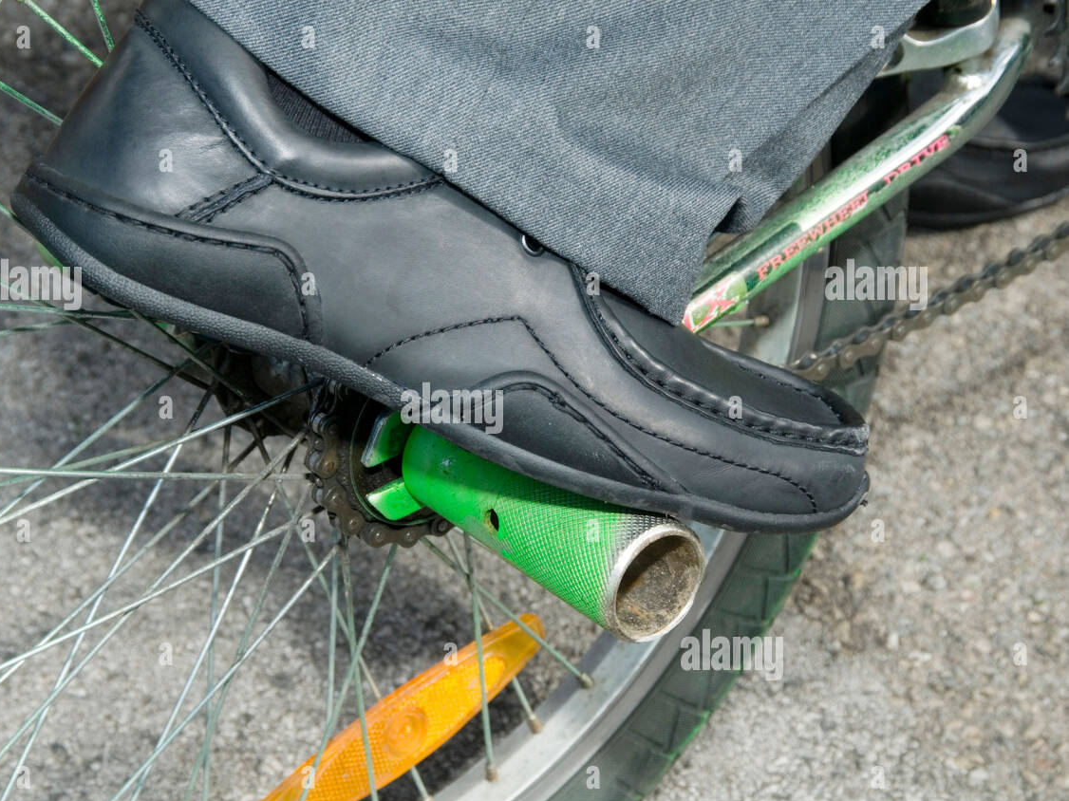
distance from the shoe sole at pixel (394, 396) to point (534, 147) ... 8.0 centimeters
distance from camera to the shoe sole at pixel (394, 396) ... 55.9 centimeters
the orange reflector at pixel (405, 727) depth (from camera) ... 72.1 centimeters
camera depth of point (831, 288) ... 74.8 centimeters
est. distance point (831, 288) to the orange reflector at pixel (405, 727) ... 23.0 centimeters
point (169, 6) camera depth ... 54.4 centimeters
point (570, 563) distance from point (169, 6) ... 19.7 centimeters
